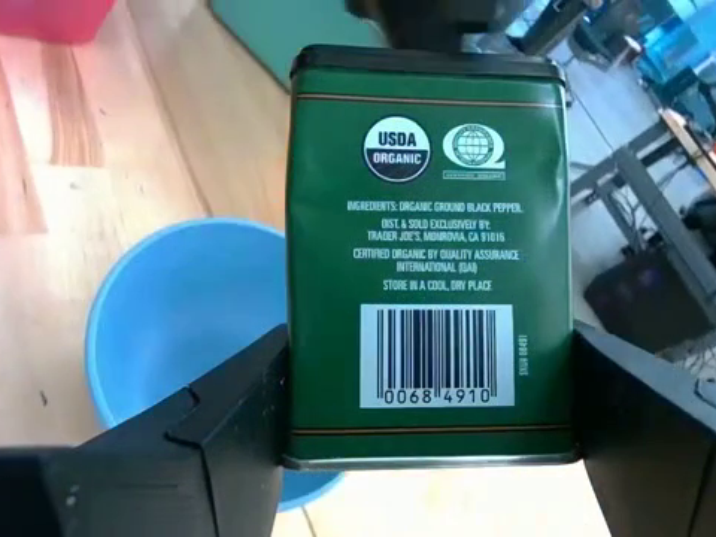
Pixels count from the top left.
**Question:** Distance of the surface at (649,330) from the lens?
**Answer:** about 2.45 m

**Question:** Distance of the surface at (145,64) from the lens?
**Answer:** about 0.39 m

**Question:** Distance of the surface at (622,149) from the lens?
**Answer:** about 2.77 m

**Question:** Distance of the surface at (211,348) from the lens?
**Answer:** about 0.30 m

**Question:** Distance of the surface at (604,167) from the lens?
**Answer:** about 2.89 m

